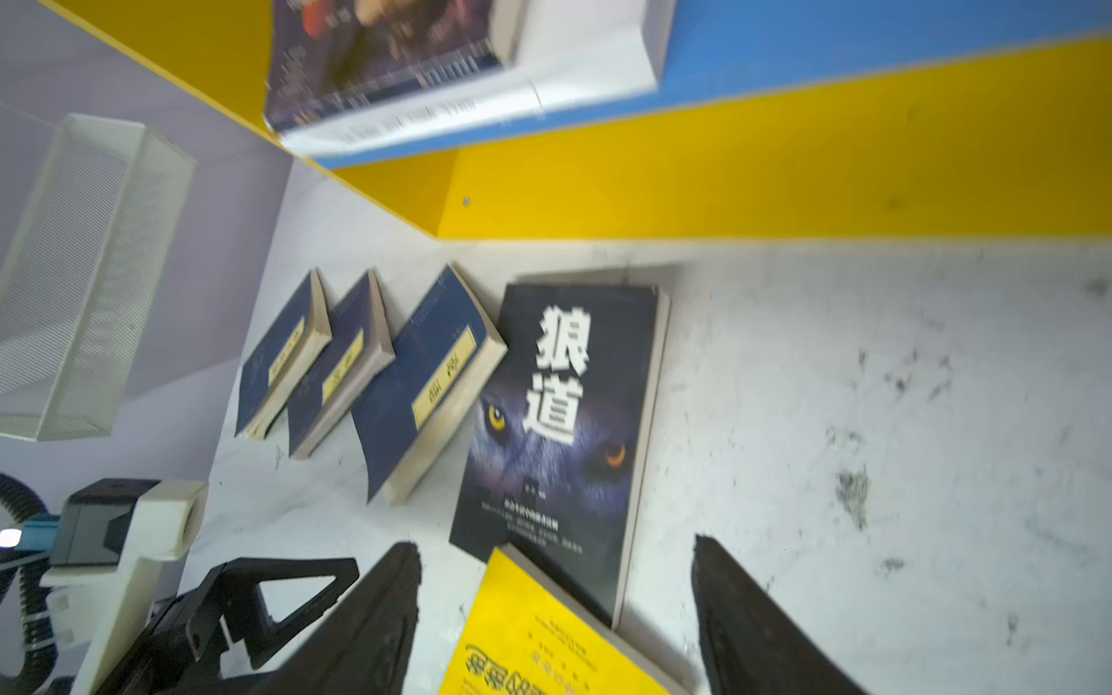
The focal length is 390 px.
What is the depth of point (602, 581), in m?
0.25
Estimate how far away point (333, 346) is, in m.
0.46
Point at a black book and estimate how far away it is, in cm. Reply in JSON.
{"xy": [553, 474], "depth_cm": 28.3}
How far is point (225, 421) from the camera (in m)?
0.58
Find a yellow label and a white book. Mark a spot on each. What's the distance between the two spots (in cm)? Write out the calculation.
Yellow label: pixel (461, 351), depth ≈ 33.6 cm
White book: pixel (592, 49), depth ≈ 15.0 cm
Gap in the image plane ≈ 14.8 cm
Depth gap = 33.6 - 15.0 = 18.6 cm
Straight-line distance = √(gap in the image plane² + depth gap²) = √(14.8² + 18.6²) = 23.8 cm
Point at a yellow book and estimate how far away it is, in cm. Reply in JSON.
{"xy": [534, 645], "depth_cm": 25.4}
